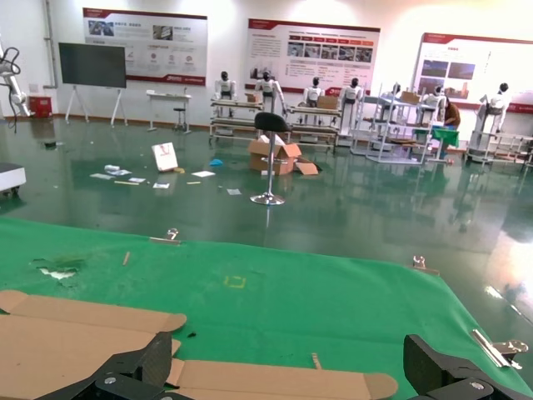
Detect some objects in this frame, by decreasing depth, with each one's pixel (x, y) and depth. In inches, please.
- red box: [39, 107]; 243.0 in
- white desk: [183, 99]; 241.7 in
- black display screen: [81, 64]; 237.6 in
- white humanoid robot: [225, 88]; 236.8 in
- brown cardboard box: [251, 97]; 236.2 in
- wall poster board: [164, 47]; 232.1 in
- brown cardboard box: [323, 102]; 230.1 in
- white humanoid robot: [311, 94]; 229.5 in
- white humanoid robot: [271, 89]; 229.3 in
- white humanoid robot: [350, 96]; 225.3 in
- wall poster board: [294, 53]; 225.1 in
- wall poster board: [469, 68]; 207.3 in
- white humanoid robot: [437, 100]; 206.6 in
- brown cardboard box: [410, 97]; 202.8 in
- brown cardboard box: [306, 167]; 179.5 in
- brown cardboard box: [258, 149]; 172.5 in
- black bar stool: [271, 123]; 116.0 in
- white humanoid robot: [12, 177]; 111.7 in
- brown cardboard box: [47, 345]; 16.5 in
- brown cardboard box: [197, 380]; 16.0 in

